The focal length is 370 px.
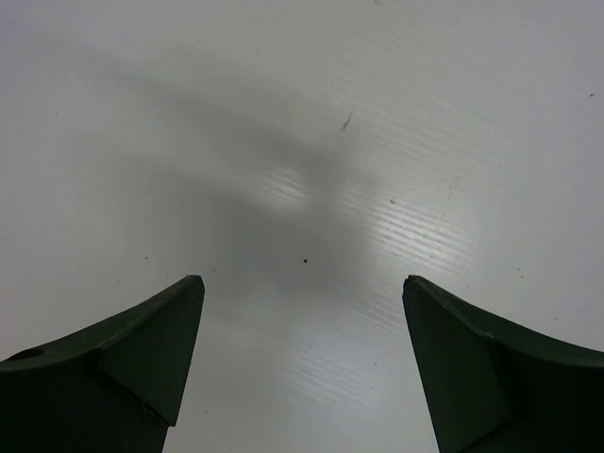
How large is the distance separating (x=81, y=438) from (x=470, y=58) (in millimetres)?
257

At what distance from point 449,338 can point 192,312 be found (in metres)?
0.089

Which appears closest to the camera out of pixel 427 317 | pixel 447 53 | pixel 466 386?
pixel 466 386

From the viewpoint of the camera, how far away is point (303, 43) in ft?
0.747

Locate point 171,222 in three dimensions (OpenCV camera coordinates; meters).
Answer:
(-0.091, -0.006, 0.244)

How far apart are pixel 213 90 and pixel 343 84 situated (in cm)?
8.1

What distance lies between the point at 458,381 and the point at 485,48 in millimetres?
210

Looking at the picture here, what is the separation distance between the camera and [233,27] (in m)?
0.227

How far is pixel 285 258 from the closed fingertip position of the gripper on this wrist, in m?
0.097

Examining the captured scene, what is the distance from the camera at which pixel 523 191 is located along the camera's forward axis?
0.236m

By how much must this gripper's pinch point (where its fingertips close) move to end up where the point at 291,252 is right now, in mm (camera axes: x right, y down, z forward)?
(-9, -7, 96)

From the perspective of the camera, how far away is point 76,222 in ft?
0.806

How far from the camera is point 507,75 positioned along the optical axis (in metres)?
0.227

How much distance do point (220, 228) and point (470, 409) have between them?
0.187 metres

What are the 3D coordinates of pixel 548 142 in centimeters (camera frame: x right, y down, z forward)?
(15.1, -5.6, 23.2)

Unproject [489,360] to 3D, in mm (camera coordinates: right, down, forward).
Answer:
(40, 28, 81)

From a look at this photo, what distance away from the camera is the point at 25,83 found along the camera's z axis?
0.769 feet

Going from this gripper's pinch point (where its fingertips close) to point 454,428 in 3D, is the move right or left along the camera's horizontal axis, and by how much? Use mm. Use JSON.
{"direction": "right", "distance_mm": 43}

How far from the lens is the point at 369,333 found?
9.89 inches

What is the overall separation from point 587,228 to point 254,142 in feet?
0.731

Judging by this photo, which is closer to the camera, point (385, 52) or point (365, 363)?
point (385, 52)

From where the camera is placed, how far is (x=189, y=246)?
24.6 cm

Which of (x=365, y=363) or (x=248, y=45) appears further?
(x=365, y=363)

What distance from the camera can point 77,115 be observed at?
236mm

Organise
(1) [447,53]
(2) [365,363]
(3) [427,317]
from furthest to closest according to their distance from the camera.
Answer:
(2) [365,363], (1) [447,53], (3) [427,317]

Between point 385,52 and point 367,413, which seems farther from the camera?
point 367,413

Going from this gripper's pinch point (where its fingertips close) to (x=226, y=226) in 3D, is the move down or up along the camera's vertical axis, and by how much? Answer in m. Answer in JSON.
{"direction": "up", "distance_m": 0.024}
